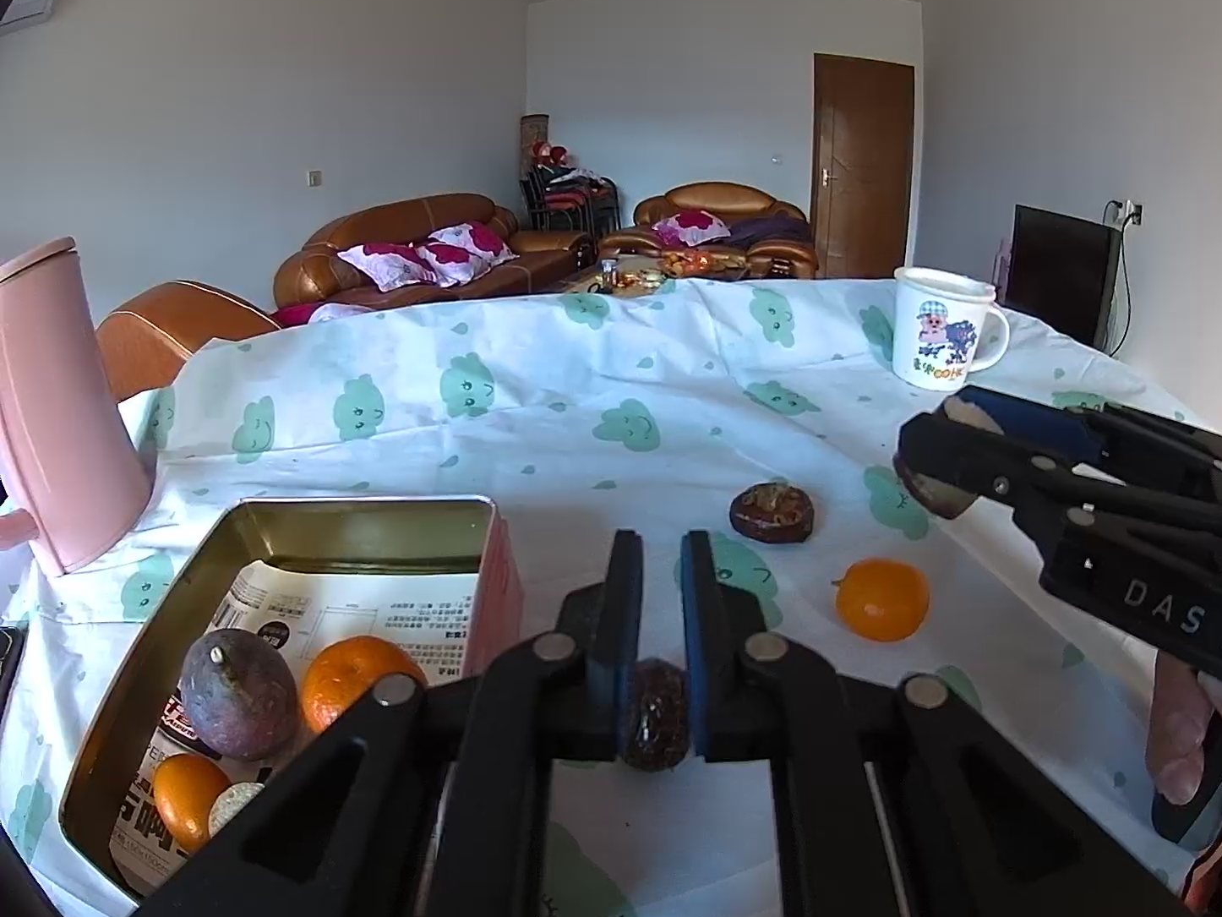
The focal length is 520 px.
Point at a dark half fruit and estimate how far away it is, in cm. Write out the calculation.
Position in the image: (772, 510)
Endpoints: (729, 513), (815, 513)
Size in pixels = 815 - 729 = 86 px
Real size ≈ 4.3 cm
Depth = focal length · real size / size in pixels = 520 · 4.3 / 86 = 26.0 cm
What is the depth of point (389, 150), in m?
2.65
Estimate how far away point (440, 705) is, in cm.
6.8
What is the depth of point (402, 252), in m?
2.25
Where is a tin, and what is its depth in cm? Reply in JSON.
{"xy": [355, 515], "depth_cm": 20.2}
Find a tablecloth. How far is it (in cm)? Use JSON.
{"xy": [541, 422], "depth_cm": 36.4}
